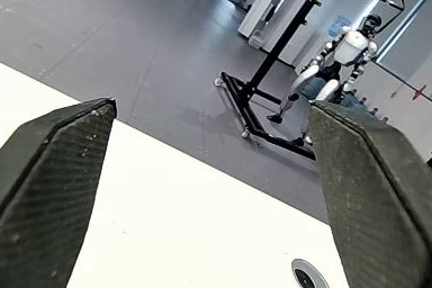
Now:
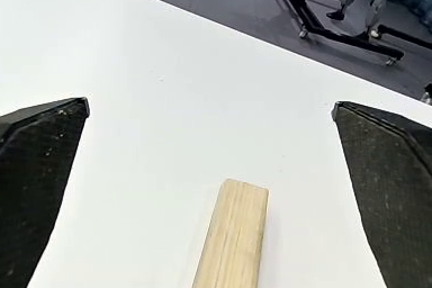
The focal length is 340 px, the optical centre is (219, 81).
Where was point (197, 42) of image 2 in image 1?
[164, 177]
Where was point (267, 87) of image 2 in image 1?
[231, 233]
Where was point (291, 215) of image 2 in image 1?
out of view
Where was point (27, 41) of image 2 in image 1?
out of view
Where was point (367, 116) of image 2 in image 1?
on the gripper
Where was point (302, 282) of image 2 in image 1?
out of view
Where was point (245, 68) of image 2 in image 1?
[210, 209]
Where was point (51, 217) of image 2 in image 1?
on the gripper
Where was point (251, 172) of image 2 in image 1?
out of view
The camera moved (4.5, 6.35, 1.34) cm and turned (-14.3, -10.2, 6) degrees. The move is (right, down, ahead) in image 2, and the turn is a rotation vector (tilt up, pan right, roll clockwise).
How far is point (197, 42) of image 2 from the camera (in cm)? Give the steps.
Same point in image 1: (164, 177)
Lens distortion: small
Without the rotation = (164, 177) rotated by (14.3, 10.2, -6) degrees = (232, 91)
Shift in y = 91 - 42 = 49 px
Pixels from centre = 91 - 81 = 10 px
Depth = (focal length * move down - pixels from centre * move ahead) / shift = (340 * 6.35 - 10 * 1.34) / 49 = (2159 - 13.4) / 49 = 2145.6 / 49 = 43.8 cm
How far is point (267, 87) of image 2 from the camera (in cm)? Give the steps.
Same point in image 1: (231, 233)
Lens distortion: small
Without the rotation = (231, 233) rotated by (14.3, 10.2, -6) degrees = (301, 137)
Shift in y = 137 - 87 = 50 px
Pixels from centre = 137 - 81 = 56 px
Depth = (focal length * move down - pixels from centre * move ahead) / shift = (340 * 6.35 - 56 * 1.34) / 50 = (2159 - 75.04) / 50 = 2083.96 / 50 = 41.7 cm
